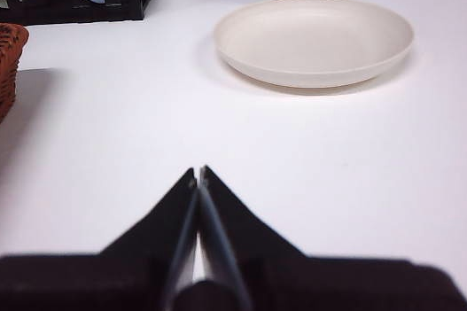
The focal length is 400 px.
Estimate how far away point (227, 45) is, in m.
0.438
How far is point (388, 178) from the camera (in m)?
0.267
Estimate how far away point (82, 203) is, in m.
0.273
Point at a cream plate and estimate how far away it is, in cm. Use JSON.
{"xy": [293, 42], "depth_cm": 44.3}
